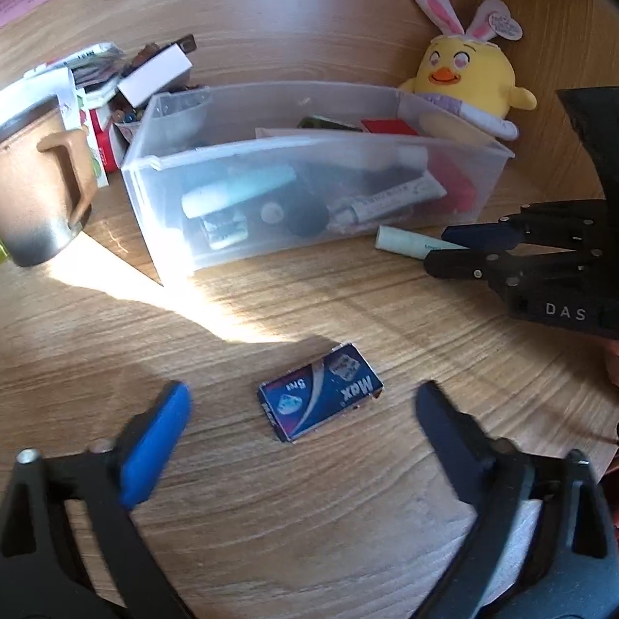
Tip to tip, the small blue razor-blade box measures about 50 mm.
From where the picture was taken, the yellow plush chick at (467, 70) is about 238 mm away.
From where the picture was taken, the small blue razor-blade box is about 121 mm away.
